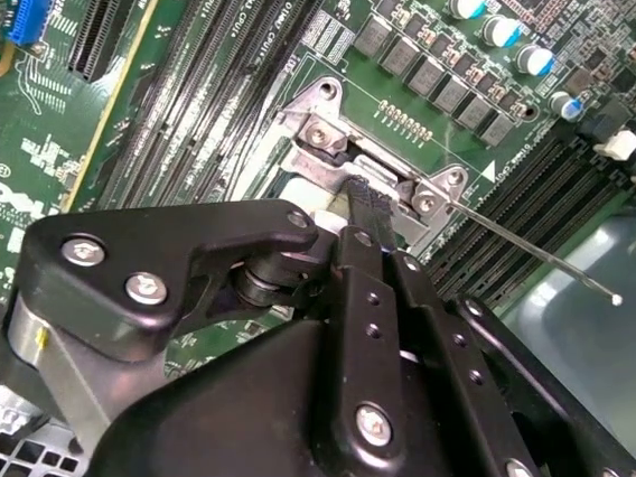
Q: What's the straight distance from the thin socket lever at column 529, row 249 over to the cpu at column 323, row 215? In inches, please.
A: Roughly 3.6 in in a straight line.
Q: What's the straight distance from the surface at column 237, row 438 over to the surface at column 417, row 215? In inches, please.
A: Roughly 4.8 in in a straight line.
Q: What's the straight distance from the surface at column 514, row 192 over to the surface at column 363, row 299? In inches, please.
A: Roughly 3.9 in in a straight line.
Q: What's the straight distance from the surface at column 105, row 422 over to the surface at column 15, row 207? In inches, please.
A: Roughly 5.6 in in a straight line.
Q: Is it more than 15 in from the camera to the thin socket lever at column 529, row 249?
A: no
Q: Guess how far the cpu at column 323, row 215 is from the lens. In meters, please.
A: 0.137 m or so.
